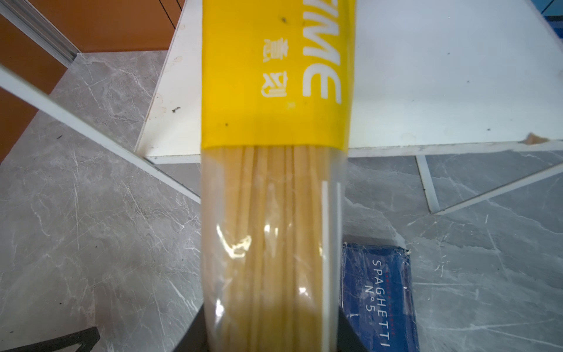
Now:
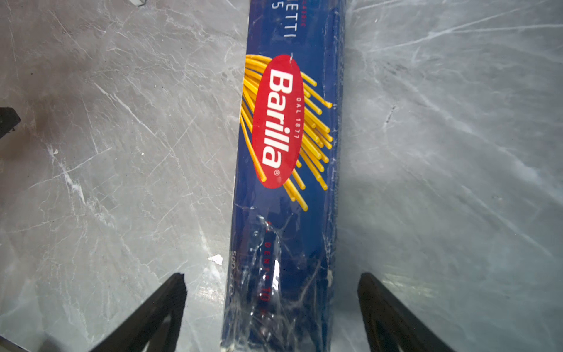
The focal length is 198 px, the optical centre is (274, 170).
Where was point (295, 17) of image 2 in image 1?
[386, 325]
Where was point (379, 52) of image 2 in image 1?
[436, 331]
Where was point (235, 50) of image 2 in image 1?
hidden
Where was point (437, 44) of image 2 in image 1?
[479, 337]
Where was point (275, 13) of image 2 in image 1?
[370, 315]
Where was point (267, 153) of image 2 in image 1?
out of view
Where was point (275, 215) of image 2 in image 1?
out of view
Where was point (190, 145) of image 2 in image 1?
out of view
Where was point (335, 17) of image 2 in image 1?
[413, 323]
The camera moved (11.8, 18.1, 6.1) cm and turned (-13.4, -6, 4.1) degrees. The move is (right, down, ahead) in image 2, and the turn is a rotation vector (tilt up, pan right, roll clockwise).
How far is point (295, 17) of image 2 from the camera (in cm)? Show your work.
In image 1: (386, 325)
Lens distortion: small, but non-square pixels can throw off triangulation
Estimated depth ~ 13.7 cm
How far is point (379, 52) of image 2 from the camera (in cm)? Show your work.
In image 1: (436, 331)
Lens distortion: small, but non-square pixels can throw off triangulation
Estimated depth ~ 15.5 cm
